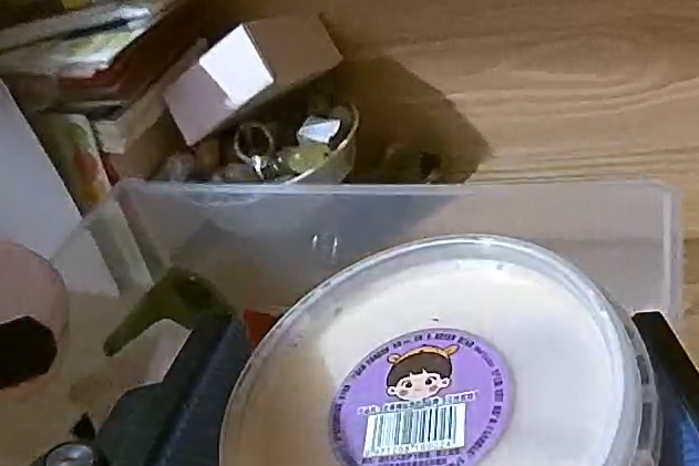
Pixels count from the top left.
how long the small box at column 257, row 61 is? 9.6 centimetres
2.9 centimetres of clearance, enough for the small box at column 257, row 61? No
